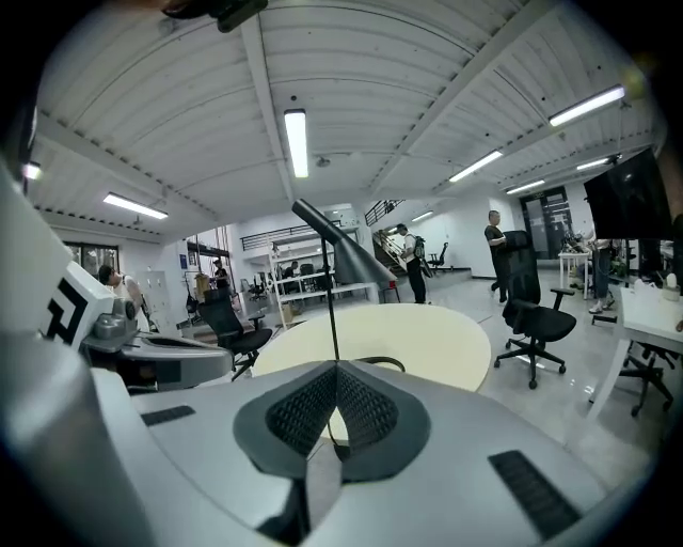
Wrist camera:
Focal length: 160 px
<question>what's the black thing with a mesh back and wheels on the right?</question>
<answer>an office chair</answer>
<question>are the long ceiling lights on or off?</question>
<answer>they're on</answer>
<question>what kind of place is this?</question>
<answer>it's a big open workspace or office with a shiny floor and a white ribbed ceiling.</answer>
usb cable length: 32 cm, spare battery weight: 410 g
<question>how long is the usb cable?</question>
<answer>the usb cable is 32 cm long.</answer>
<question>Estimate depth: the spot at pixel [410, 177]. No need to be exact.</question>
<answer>3.4 m.</answer>
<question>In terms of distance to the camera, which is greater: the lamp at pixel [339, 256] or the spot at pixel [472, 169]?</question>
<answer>The spot at pixel [472, 169].</answer>
